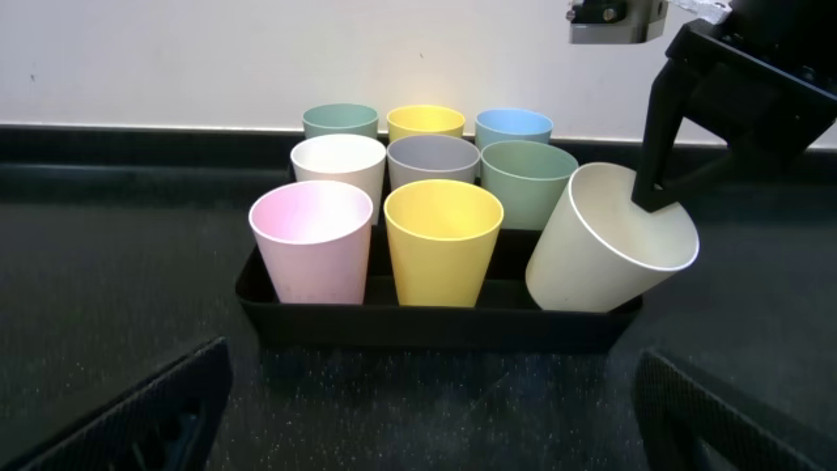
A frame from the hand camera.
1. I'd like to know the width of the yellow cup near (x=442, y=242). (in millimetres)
64
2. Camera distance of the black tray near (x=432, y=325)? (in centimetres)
26.6
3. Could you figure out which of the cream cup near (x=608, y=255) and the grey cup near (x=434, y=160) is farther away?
grey cup
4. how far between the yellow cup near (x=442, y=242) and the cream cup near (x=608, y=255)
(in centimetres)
8.9
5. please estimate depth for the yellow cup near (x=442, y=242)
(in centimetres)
23.8
